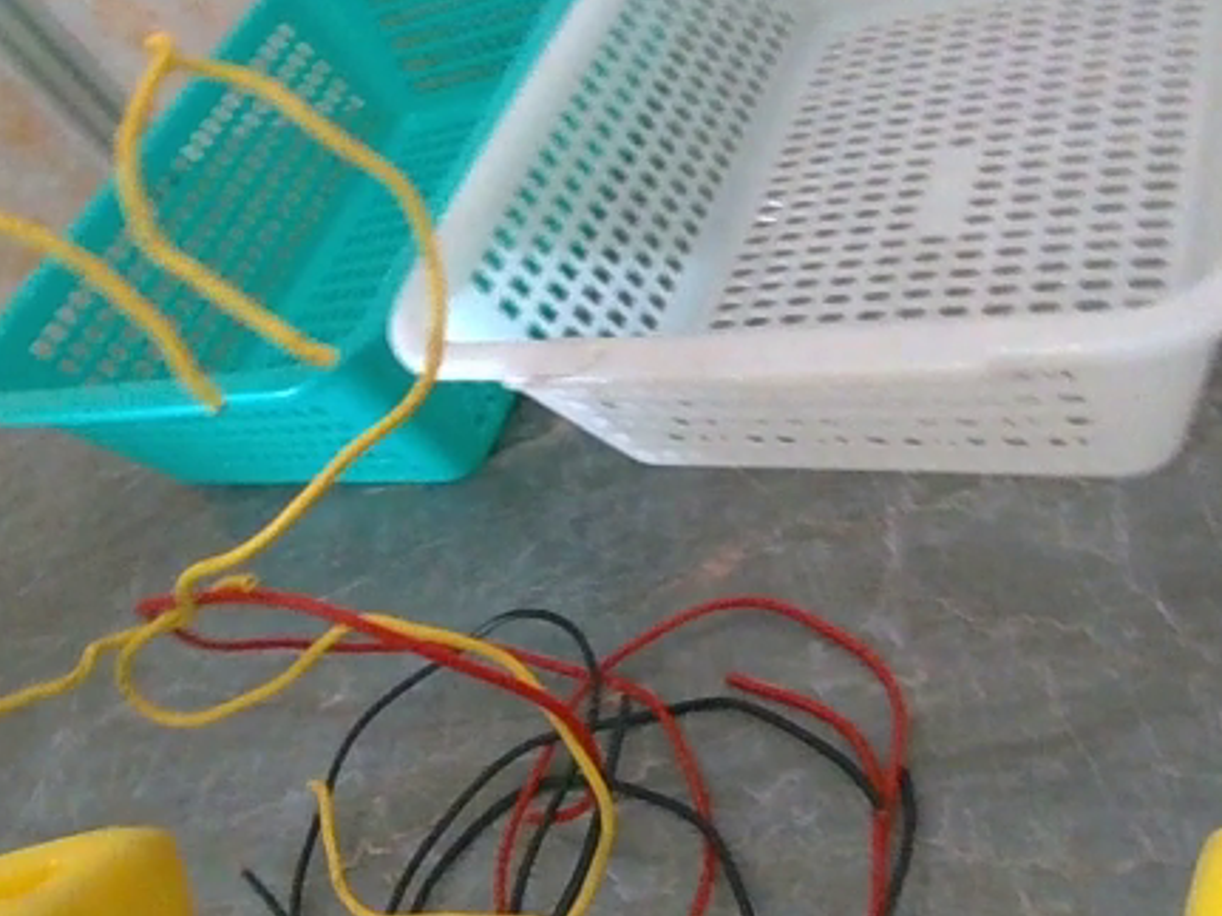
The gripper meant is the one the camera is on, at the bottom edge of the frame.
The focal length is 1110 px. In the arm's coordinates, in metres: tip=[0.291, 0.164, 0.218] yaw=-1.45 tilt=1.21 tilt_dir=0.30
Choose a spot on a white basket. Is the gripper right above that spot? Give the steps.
White basket: at (905, 160)
Spot straight below the gripper: below the picture
Gap right in the picture ~ 0.010 m
Gap up in the picture ~ 0.361 m
Picture right, in the arm's axes = (cos(yaw), sin(yaw)) = (cos(-1.45), sin(-1.45)) = (0.121, -0.993)
Picture up, in the arm's axes = (-sin(yaw), cos(yaw)) = (0.993, 0.121)
Move = gap right * picture right + gap up * picture up = 0.010 * (0.121, -0.993) + 0.361 * (0.993, 0.121) = (0.360, 0.034) m
Target = tip + move = (0.291, 0.164) + (0.360, 0.034) = (0.651, 0.198) m
Length of the move = sqrt(0.360**2 + 0.034**2) = 0.362 m
Lined up (within 0.02 m)? 0.362 >= 0.02, so no
